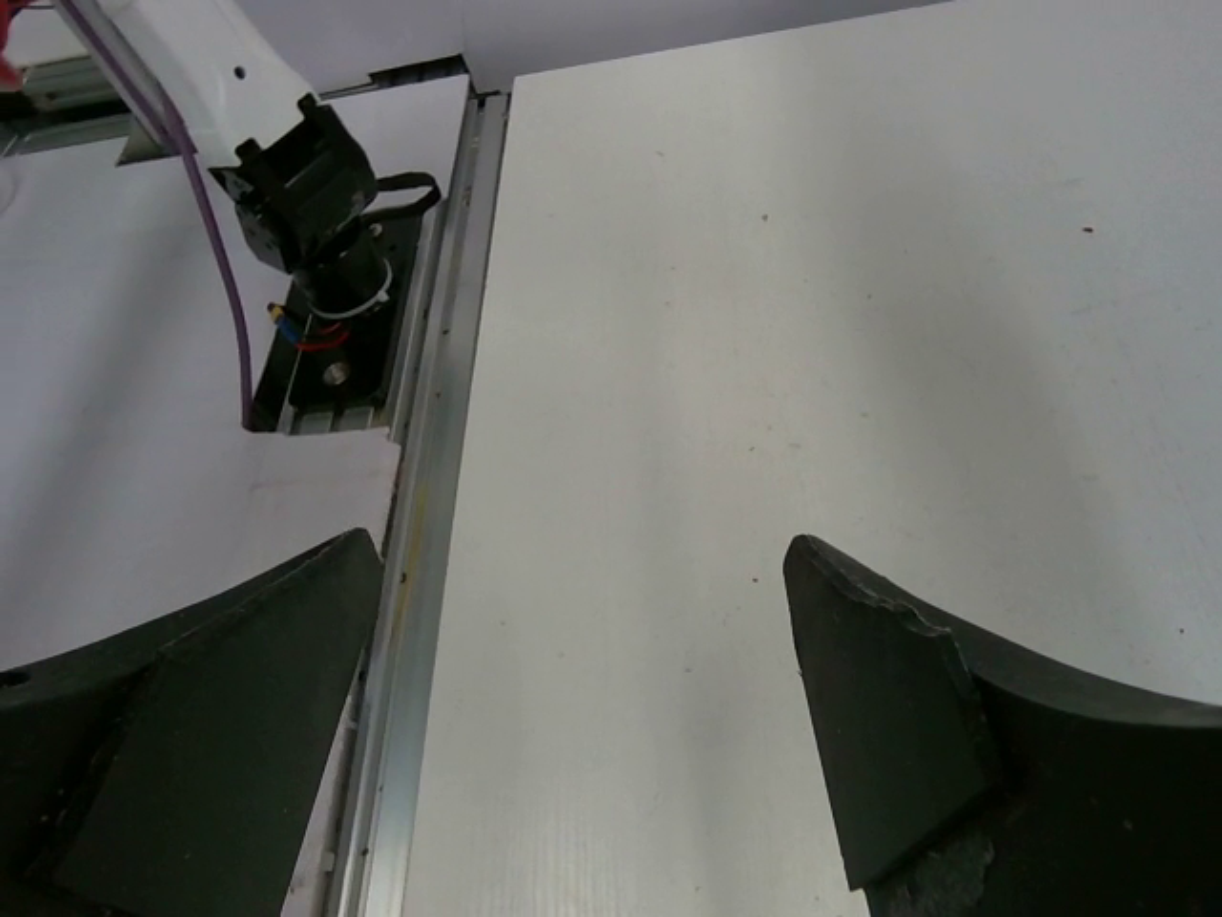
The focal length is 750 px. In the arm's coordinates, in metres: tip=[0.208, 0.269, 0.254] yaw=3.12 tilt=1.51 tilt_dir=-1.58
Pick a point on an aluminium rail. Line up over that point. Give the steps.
Aluminium rail: at (432, 478)
Spot straight below the gripper: (670, 803)
Error right in the picture ≈ -0.142 m
Error up in the picture ≈ 0.193 m
Picture right, in the arm's axes = (cos(yaw), sin(yaw)) = (cos(3.12), sin(3.12)) = (-1.000, 0.022)
Picture up, in the arm's axes = (-sin(yaw), cos(yaw)) = (-0.022, -1.000)
Move = error right × picture right + error up × picture up = -0.142 × (-1.000, 0.022) + 0.193 × (-0.022, -1.000) = (0.138, -0.196) m
Target = tip + move = (0.208, 0.269) + (0.138, -0.196) = (0.346, 0.073) m
Length of the move = √(0.138² + (-0.196)²) = 0.240 m
Lined up before moving (within 0.02 m)? 0.240 ≥ 0.02, so no
